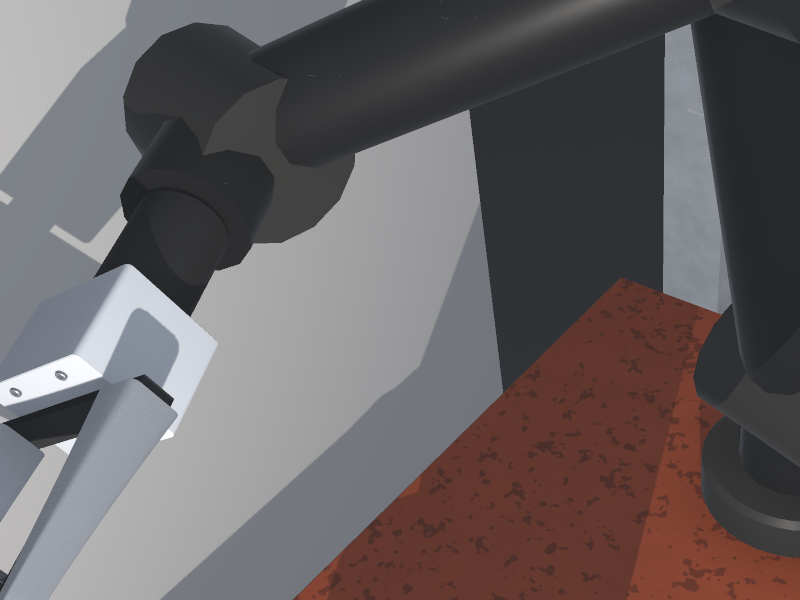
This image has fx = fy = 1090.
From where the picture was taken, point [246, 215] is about 0.516 m away.
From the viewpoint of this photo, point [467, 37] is 0.479 m away.
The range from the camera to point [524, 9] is 0.466 m.
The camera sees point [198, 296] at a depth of 0.501 m.
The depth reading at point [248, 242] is 0.526 m.
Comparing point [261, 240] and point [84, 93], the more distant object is point [84, 93].
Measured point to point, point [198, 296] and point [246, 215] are 0.046 m apart.
